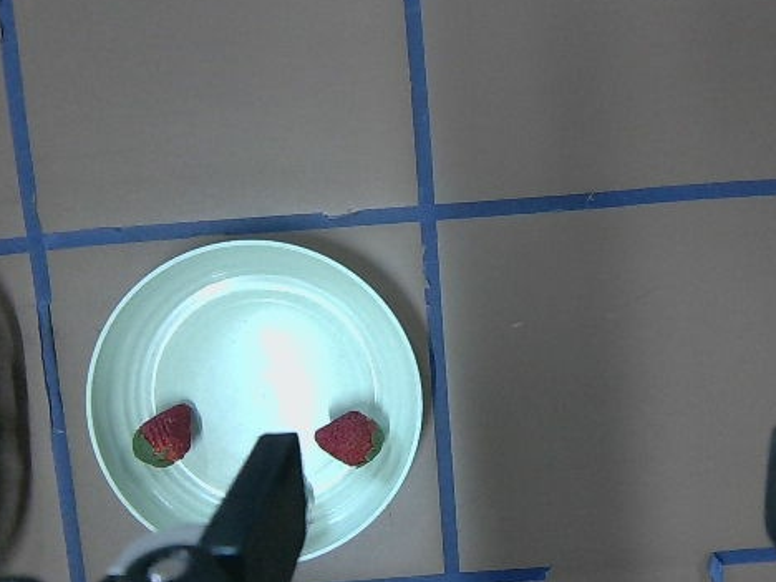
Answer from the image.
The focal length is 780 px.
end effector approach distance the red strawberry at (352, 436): 27.8 cm
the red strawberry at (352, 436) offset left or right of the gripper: Left: 9.2 cm
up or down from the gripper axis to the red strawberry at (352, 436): Down
